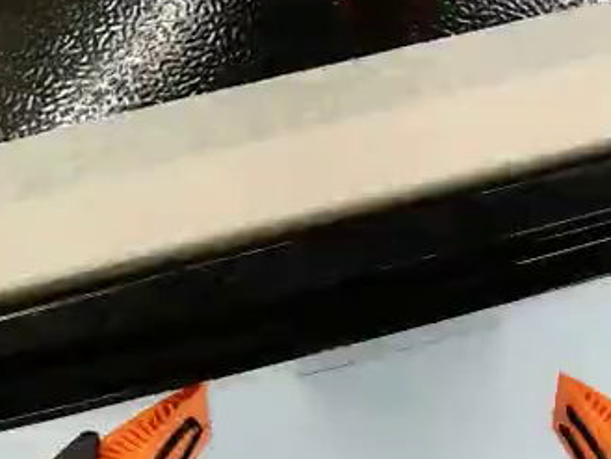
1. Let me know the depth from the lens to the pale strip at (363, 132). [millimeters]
149 millimeters
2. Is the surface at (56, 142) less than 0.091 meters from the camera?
No
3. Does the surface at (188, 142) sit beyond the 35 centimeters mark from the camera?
No
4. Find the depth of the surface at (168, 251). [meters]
0.148 meters
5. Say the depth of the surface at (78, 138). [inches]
6.4 inches
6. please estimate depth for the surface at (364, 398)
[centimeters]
85.9 centimeters
